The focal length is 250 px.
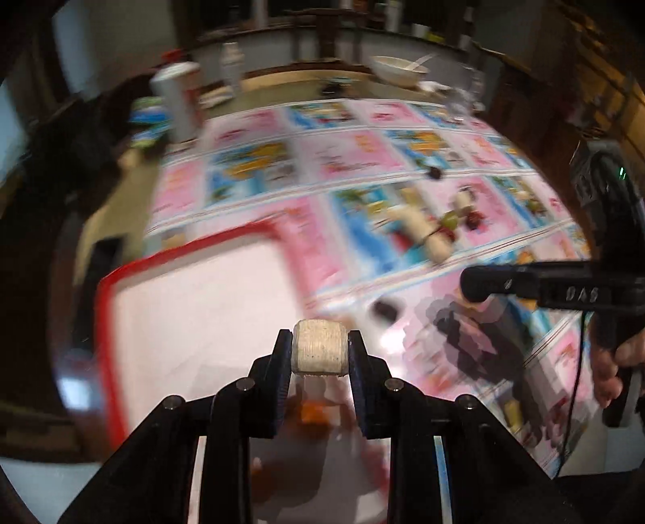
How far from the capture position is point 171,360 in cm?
18.8

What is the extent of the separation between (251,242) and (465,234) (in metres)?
0.258

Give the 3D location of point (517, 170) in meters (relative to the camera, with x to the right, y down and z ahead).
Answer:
(0.426, -0.219, 0.374)

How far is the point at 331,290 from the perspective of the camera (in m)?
0.234

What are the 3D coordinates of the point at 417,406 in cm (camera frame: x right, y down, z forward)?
(3.0, 4.1, 6.4)

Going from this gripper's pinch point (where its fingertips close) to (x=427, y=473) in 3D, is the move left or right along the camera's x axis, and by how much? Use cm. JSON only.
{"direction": "right", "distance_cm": 2.5}

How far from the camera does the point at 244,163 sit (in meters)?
0.327

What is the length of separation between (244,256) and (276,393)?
0.616ft

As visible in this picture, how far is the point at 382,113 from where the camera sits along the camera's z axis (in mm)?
428

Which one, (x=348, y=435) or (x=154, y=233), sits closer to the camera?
(x=348, y=435)

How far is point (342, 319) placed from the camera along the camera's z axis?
22.0cm

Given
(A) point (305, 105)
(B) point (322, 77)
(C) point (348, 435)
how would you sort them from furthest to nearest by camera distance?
(B) point (322, 77) > (A) point (305, 105) > (C) point (348, 435)

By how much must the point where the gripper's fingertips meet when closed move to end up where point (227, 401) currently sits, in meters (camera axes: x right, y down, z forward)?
(-0.029, 0.006, -0.064)

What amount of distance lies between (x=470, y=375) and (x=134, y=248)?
408mm

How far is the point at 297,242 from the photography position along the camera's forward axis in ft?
0.850

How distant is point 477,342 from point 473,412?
190 millimetres

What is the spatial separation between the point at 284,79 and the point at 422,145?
0.493 m

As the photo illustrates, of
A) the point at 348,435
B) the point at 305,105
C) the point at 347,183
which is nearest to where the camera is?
the point at 348,435

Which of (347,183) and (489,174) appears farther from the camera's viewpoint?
(489,174)

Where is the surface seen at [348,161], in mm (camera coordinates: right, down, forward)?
(42, -161, 332)

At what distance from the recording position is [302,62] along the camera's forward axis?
1.033m

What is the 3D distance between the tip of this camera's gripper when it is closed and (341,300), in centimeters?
10.1

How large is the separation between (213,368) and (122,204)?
315 mm

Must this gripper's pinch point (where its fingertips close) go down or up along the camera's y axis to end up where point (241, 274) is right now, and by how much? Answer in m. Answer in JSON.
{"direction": "up", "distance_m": 0.033}

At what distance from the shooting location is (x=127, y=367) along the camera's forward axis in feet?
0.585

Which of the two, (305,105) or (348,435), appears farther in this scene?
(305,105)

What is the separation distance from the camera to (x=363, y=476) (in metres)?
0.149
